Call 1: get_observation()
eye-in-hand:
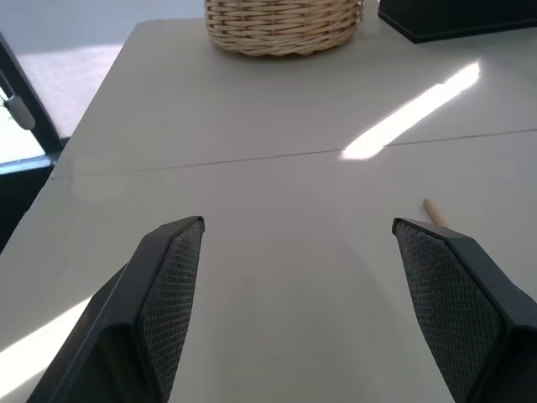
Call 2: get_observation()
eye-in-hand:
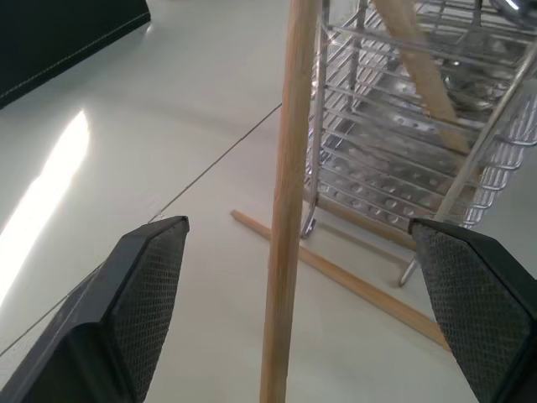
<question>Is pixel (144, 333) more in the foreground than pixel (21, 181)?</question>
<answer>Yep.</answer>
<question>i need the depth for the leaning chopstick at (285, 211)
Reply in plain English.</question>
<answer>The camera is separated from the leaning chopstick at (285, 211) by 8.4 centimetres.</answer>
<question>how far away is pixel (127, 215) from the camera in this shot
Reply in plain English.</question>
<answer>The camera sees pixel (127, 215) at a depth of 20.7 centimetres.</answer>
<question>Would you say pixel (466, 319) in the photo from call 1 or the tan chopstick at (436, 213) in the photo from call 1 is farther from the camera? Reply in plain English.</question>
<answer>Of pixel (466, 319) in the photo from call 1 and the tan chopstick at (436, 213) in the photo from call 1, the camera is farther from the tan chopstick at (436, 213) in the photo from call 1.</answer>
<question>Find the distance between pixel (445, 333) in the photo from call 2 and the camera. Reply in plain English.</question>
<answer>From the lens, pixel (445, 333) in the photo from call 2 is about 8.2 centimetres away.</answer>
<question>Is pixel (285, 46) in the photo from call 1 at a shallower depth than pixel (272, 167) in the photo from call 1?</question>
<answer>Nope.</answer>
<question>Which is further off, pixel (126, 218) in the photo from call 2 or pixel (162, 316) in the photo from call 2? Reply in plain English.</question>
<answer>For pixel (126, 218) in the photo from call 2 versus pixel (162, 316) in the photo from call 2, the deeper object is pixel (126, 218) in the photo from call 2.</answer>
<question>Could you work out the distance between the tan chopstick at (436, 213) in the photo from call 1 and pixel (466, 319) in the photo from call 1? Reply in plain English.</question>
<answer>The direct distance between the tan chopstick at (436, 213) in the photo from call 1 and pixel (466, 319) in the photo from call 1 works out to 15.7 centimetres.</answer>
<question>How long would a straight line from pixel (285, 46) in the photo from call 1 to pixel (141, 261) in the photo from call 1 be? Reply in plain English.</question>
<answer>The straight-line distance between pixel (285, 46) in the photo from call 1 and pixel (141, 261) in the photo from call 1 is 38.1 centimetres.</answer>
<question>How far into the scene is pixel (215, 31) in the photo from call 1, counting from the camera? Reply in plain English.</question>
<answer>The camera is separated from pixel (215, 31) in the photo from call 1 by 41.6 centimetres.</answer>
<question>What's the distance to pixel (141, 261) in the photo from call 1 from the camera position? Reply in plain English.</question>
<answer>Pixel (141, 261) in the photo from call 1 is at a depth of 6.9 centimetres.</answer>
